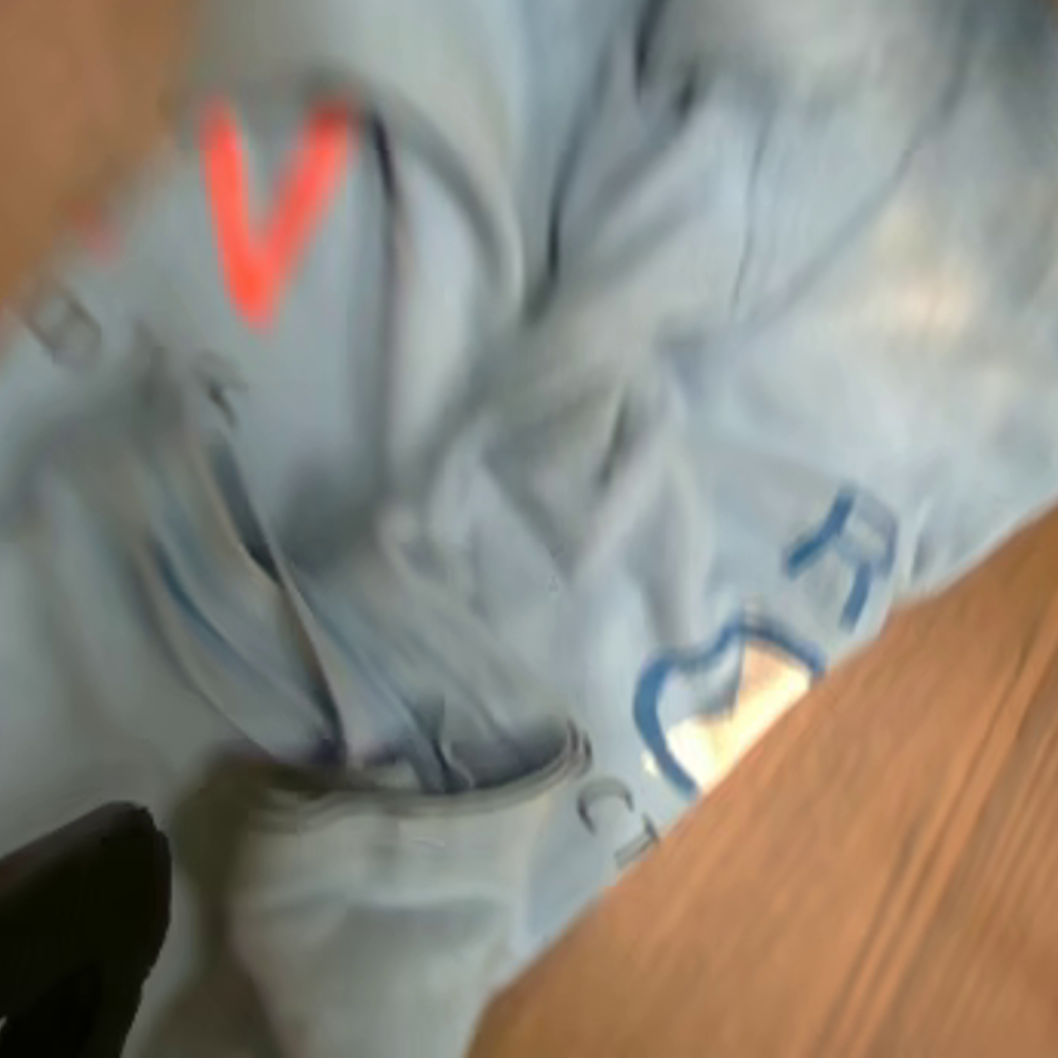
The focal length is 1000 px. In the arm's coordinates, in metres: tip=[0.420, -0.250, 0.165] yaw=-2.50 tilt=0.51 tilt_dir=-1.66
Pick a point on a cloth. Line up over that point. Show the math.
Cloth: pixel (366, 553)
Where the gripper would land: (417, 604)
Gap right in the picture ≈ -0.011 m
Gap up in the picture ≈ 0.012 m
Picture right, in the arm's axes = (cos(yaw), sin(yaw)) = (cos(-2.50), sin(-2.50)) = (-0.801, -0.598)
Picture up, in the arm's axes = (-sin(yaw), cos(yaw)) = (0.598, -0.801)
Move = gap right × picture right + gap up × picture up = -0.011 × (-0.801, -0.598) + 0.012 × (0.598, -0.801) = (0.016, -0.003) m
Goal = tip + move = (0.420, -0.250) + (0.016, -0.003) = (0.436, -0.253) m
Length of the move = √(0.016² + (-0.003)²) = 0.016 m
Lined up already (within 0.02 m)? 0.016 < 0.02, so yes
